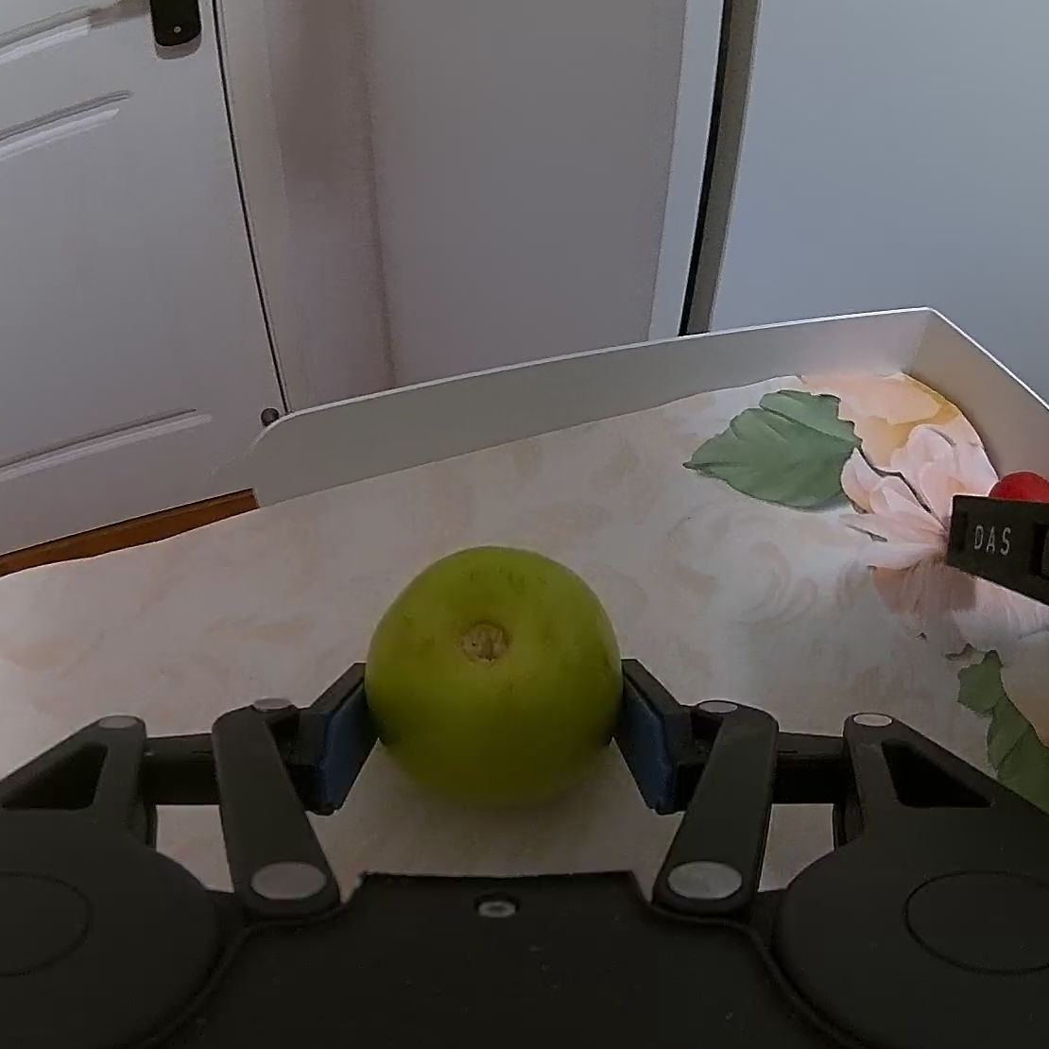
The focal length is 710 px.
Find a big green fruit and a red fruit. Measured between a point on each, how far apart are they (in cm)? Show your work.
Big green fruit: pixel (493, 672), depth: about 11.8 cm
Red fruit: pixel (1023, 484), depth: about 19.3 cm
Gap in the image plane: about 18.6 cm
Depth gap = 19.3 - 11.8 = 7.5 cm
Distance = sqrt(gap in the image plane^2 + depth gap^2) = sqrt(18.6^2 + 7.5^2) = 20.1 cm
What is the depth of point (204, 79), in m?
0.755
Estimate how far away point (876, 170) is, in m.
0.282
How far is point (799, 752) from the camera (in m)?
0.095
